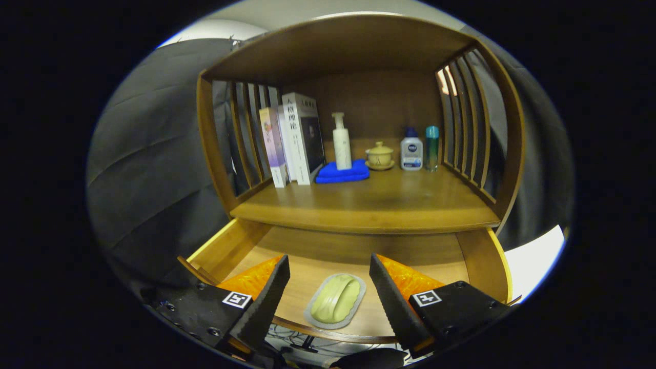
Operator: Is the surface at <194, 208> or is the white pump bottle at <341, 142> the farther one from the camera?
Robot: The surface at <194, 208>
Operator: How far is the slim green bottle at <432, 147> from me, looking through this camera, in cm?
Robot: ~37.4 cm
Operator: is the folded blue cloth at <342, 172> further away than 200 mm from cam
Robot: Yes
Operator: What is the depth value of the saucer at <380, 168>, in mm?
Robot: ~447 mm
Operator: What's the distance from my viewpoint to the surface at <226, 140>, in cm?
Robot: ~78.6 cm
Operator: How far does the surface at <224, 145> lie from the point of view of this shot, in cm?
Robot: ~78.1 cm
